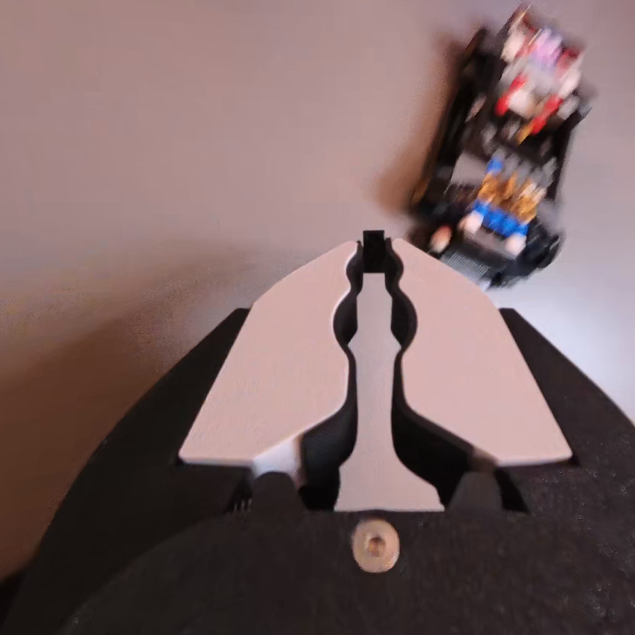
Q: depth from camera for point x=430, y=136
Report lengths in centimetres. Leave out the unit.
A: 20.3
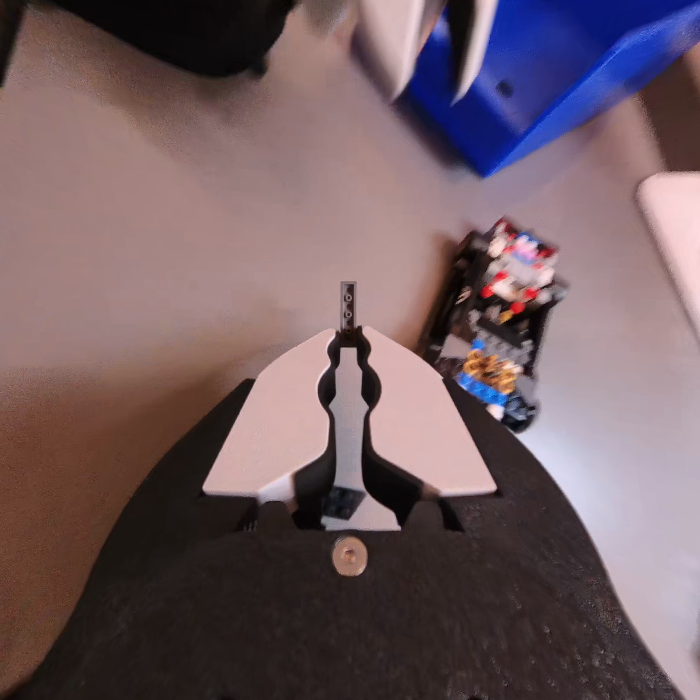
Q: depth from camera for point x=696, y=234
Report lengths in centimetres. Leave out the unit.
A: 28.8
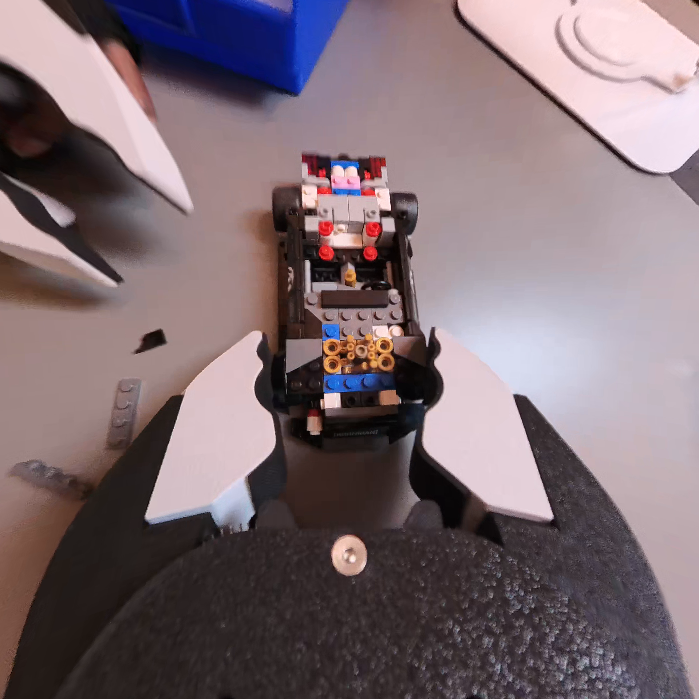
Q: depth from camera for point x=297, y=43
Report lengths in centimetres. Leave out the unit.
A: 16.4
